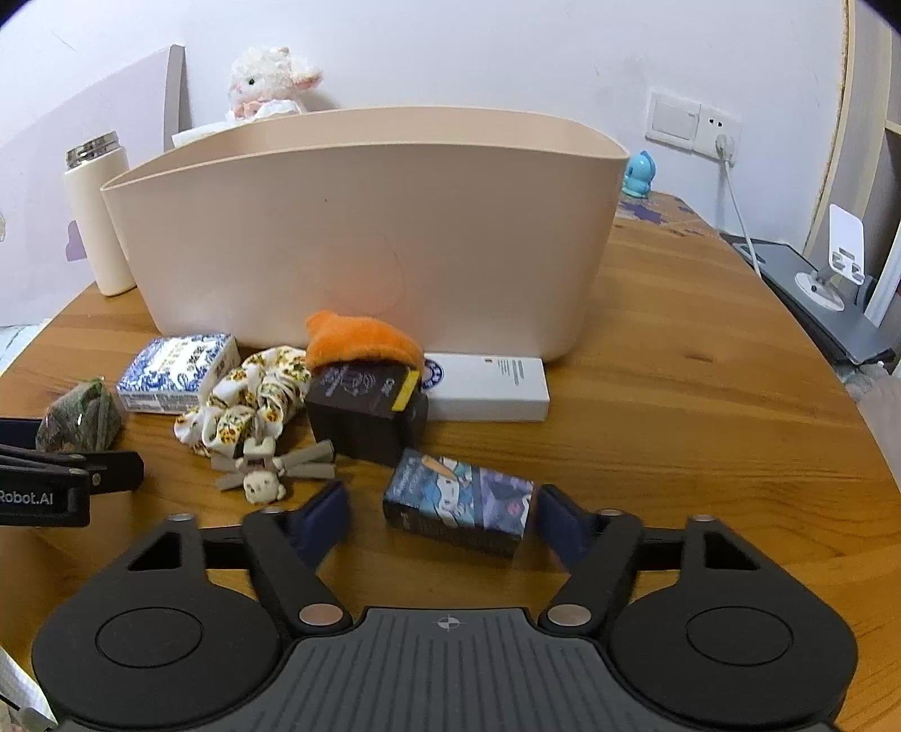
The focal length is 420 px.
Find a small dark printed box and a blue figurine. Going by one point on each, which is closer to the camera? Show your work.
Small dark printed box: pixel (445, 499), depth: about 13.4 cm
Blue figurine: pixel (639, 171), depth: about 46.9 cm
Compare the depths: 13.4 < 46.9
Answer: small dark printed box
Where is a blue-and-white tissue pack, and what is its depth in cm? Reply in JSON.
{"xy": [176, 372], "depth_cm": 17.6}
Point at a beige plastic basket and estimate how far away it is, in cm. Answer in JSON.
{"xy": [461, 227], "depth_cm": 15.2}
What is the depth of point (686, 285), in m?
0.303
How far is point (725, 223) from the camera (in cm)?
55.8
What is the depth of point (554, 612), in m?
0.059
